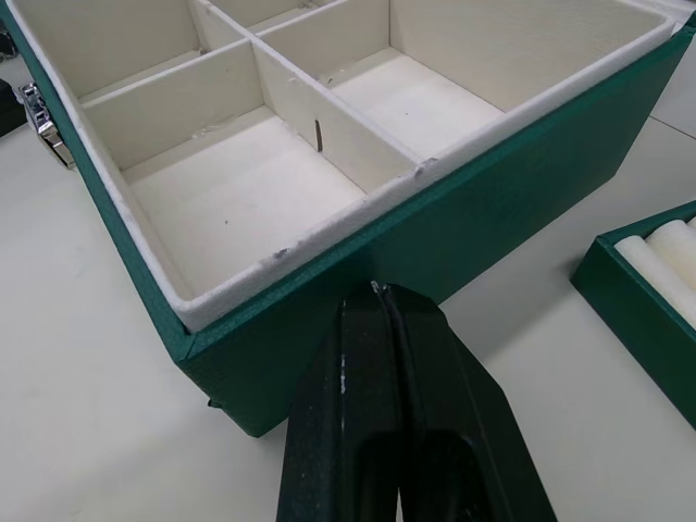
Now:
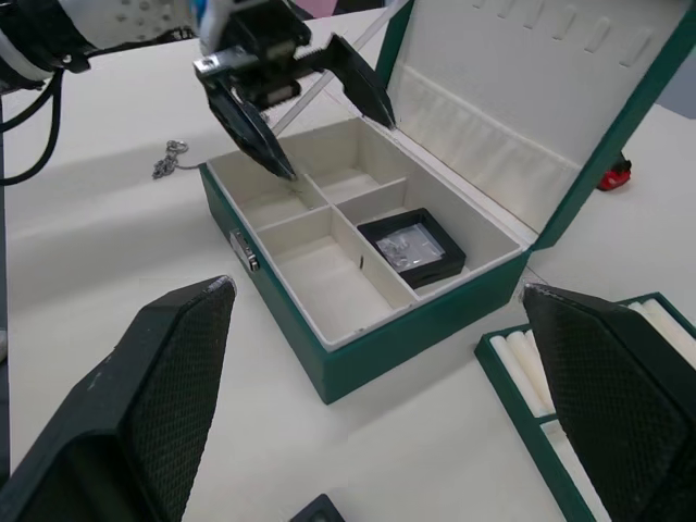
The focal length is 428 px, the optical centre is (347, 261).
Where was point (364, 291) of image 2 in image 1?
[329, 190]
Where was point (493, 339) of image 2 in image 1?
[620, 243]
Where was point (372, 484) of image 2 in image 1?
out of view
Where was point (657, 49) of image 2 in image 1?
out of view
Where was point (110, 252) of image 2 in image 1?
out of view
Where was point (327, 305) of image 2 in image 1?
[257, 223]
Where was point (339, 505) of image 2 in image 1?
out of view
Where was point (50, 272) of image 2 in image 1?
out of view
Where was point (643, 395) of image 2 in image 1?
on the gripper
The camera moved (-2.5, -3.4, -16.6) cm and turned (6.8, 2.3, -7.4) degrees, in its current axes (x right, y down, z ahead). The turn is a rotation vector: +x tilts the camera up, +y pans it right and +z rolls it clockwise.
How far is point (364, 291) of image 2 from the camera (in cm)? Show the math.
In image 1: (329, 190)
Lens distortion: small
Without the rotation = (329, 190) rotated by (-6.8, -2.3, 7.4) degrees = (318, 238)
Parallax in y = 238 - 291 = -53 px
Pixels from centre = 238 - 261 = -23 px
Depth = (focal length × move down - pixels from centre × move ahead) / parallax = (428 × (-3.4) - (-23) × (-16.6)) / (-53) = (-1455.2 - 381.8) / (-53) = -1837 / (-53) = 34.7 cm
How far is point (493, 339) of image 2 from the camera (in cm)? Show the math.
In image 1: (620, 243)
Lens distortion: small
Without the rotation = (620, 243) rotated by (-6.8, -2.3, 7.4) degrees = (595, 327)
Parallax in x = 595 - 493 = 102 px
Pixels from centre = 595 - 347 = 248 px
Depth = (focal length × move right - pixels from centre × move ahead) / parallax = (428 × (-2.5) - 248 × (-16.6)) / 102 = (-1070 - (-4116.8)) / 102 = 3046.8 / 102 = 29.9 cm
